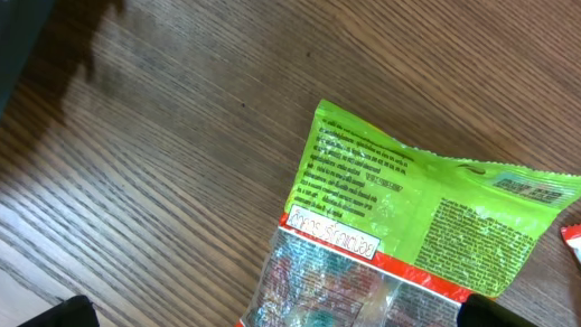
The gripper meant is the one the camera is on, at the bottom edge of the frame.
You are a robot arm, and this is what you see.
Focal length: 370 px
State the lateral offset of the red packet at column 578, row 240 with respect to the gripper tips.
6.8 inches right
How far does the arm still need to advance before the fingertips are even with the red packet at column 578, row 240?
4.0 inches
